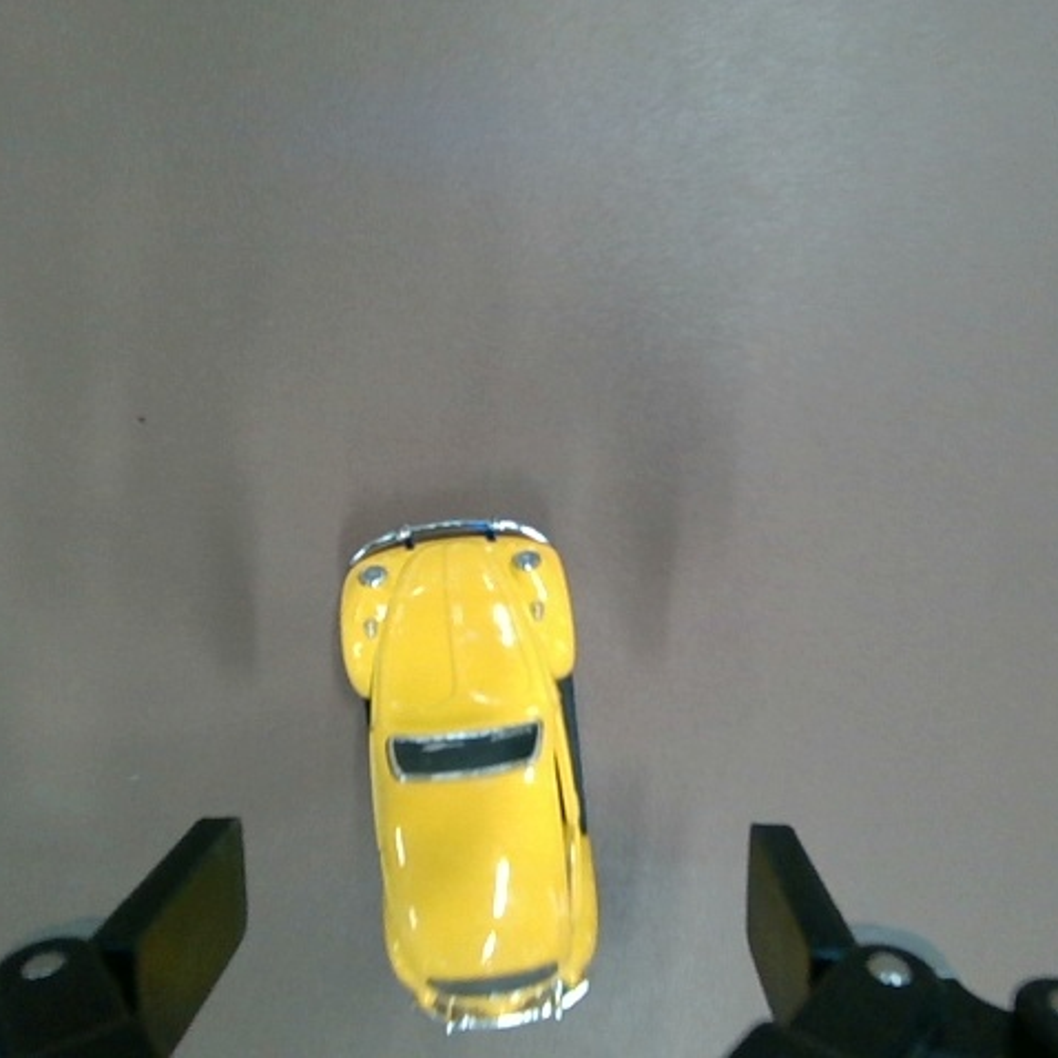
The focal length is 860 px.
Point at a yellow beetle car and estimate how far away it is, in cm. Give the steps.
Pixel: (454, 605)
Opposite edges: (373, 788), (579, 759)
Size in the image = sqrt((579 - 373)**2 + (788 - 759)**2) = 208 px
True size ~ 4.2 cm
Depth = focal length * true size / size in the image = 860 * 4.2 / 208 = 17.4 cm
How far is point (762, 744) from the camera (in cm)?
19.5
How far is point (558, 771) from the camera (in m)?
0.171
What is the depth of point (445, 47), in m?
0.172
